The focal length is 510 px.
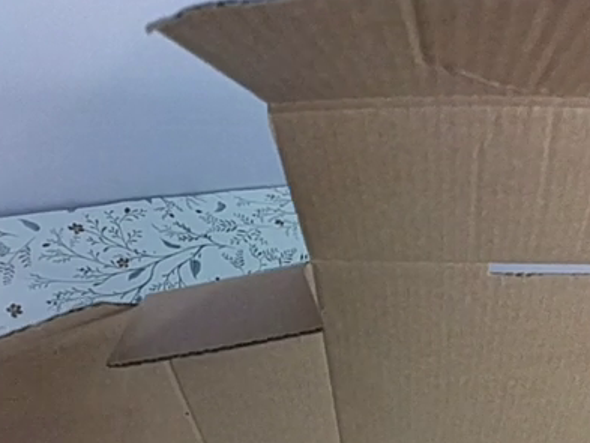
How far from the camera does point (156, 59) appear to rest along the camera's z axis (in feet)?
1.763

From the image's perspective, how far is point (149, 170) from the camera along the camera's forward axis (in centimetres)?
65.0

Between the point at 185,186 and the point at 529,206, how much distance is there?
62.4 cm

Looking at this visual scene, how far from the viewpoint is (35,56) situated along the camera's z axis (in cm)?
44.6

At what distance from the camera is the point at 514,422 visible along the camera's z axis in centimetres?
17.9

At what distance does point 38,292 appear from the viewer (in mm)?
496

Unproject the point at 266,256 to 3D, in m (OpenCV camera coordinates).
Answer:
(-0.039, 0.047, 0.691)

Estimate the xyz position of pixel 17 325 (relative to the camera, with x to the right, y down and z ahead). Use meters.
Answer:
(-0.279, 0.102, 0.455)

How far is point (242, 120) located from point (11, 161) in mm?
307

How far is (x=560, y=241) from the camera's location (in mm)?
133

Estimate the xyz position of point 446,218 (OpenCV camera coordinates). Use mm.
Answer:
(42, -1, 137)

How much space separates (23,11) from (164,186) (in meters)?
0.326

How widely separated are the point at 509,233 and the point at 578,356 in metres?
0.061

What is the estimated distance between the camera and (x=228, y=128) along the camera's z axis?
0.680 m

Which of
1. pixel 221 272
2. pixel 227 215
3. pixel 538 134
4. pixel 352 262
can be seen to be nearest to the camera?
pixel 538 134

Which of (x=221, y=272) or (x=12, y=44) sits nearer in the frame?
(x=12, y=44)

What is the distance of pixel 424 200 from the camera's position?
136mm

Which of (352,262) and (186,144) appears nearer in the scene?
(352,262)

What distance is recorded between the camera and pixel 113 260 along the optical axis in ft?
1.884

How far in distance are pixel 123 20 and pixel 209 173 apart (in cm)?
28.3

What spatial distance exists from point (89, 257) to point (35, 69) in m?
0.222

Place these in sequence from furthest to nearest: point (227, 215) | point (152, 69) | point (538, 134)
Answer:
point (227, 215) → point (152, 69) → point (538, 134)

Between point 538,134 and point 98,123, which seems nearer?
point 538,134
